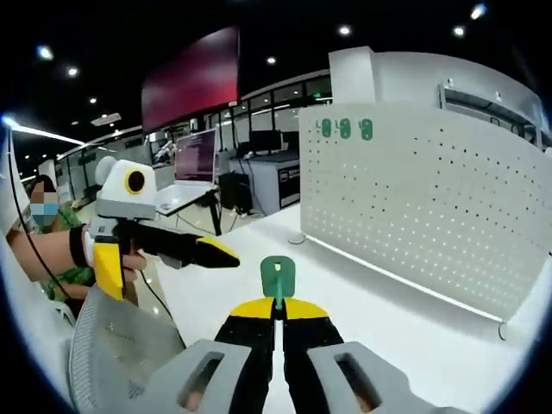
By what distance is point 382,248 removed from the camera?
36.6cm

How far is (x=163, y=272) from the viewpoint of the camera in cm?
40.3

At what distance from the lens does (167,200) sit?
0.639m

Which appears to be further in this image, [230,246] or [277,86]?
[277,86]

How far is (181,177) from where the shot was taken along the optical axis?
2.680ft

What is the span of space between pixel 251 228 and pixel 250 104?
5.215 meters

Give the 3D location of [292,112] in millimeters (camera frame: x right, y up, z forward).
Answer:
(323, 2352, 3780)

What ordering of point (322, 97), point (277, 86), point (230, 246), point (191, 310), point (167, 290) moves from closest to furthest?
point (191, 310)
point (167, 290)
point (230, 246)
point (322, 97)
point (277, 86)

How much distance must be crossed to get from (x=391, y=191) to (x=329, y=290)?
0.794 feet

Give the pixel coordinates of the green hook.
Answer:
[278, 276]

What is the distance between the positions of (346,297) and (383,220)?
0.596 feet

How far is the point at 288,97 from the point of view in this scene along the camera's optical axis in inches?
146.01

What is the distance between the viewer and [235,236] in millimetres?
579

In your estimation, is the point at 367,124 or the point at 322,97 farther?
the point at 322,97

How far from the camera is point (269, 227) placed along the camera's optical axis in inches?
24.81

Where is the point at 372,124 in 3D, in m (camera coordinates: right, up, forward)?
(0.186, 0.178, 0.299)

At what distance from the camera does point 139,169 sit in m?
0.153

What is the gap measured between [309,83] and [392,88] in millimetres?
2005
